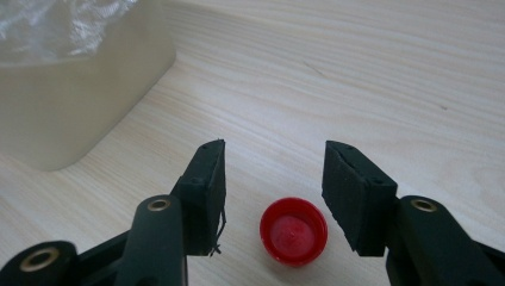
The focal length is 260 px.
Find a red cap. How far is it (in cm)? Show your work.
Pixel: (293, 229)
Opposite edges: (269, 207), (318, 255)
Span in the image = √((318 - 269)² + (255 - 207)²) = 69 px
True span ≈ 3.3 cm
Depth = focal length × true span / span in the image = 260 × 3.3 / 69 = 12.4 cm
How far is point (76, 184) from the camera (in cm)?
16.3
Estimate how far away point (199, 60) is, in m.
0.216
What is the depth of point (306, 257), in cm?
12.5
